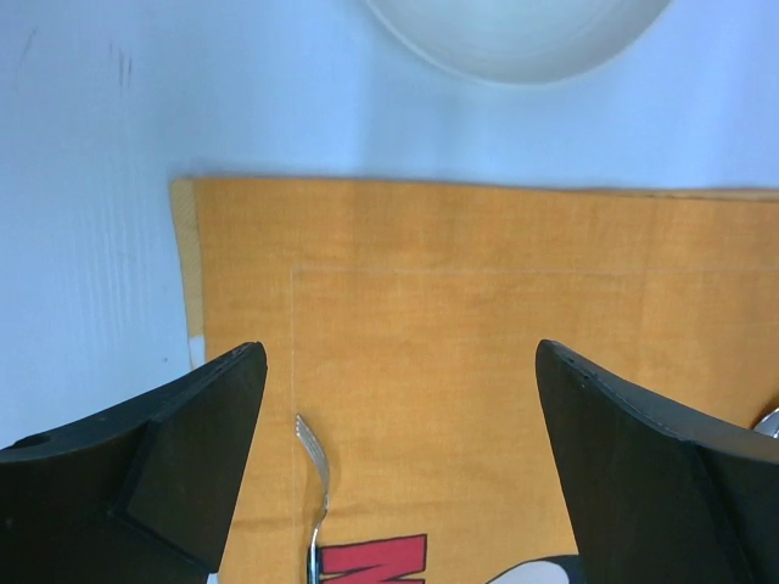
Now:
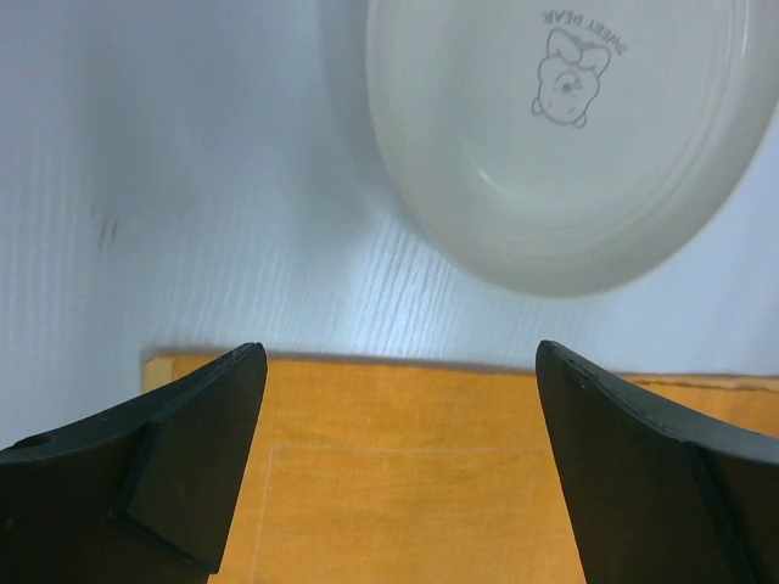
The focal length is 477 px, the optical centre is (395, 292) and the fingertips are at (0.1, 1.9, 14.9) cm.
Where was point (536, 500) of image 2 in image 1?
[558, 328]
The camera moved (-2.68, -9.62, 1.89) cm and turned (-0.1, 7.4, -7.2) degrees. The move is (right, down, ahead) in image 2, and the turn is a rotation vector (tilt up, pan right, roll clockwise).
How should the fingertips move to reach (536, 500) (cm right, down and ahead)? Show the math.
Match in image 1: (558, 328)
Lens distortion: small
Without the rotation = (558, 328) rotated by (0.1, -7.4, 7.2) degrees = (486, 342)
Disparity in y = 342 - 500 = -158 px
Pixels from centre = 342 - 292 = 50 px
Depth = (focal length · move down - pixels from centre · move ahead) / disparity = (477 · (-9.62) - 50 · 1.89) / (-158) = (-4588.74 - 94.5) / (-158) = -4683.24 / (-158) = 29.6 cm
Right of the camera = (x - centre x) · depth / focal length = (536 - 395) · 29.6 / 477 = 8.7 cm
Down from the camera = (y - centre y) · depth / focal length = (500 - 292) · 29.6 / 477 = 12.9 cm
From the fingertips = (right, down, depth) - fingertips = (8.7, 12.9, 29.6) - (0.1, 1.9, 14.9) = (8.6, 11.0, 14.7) cm
Between the fingers? no
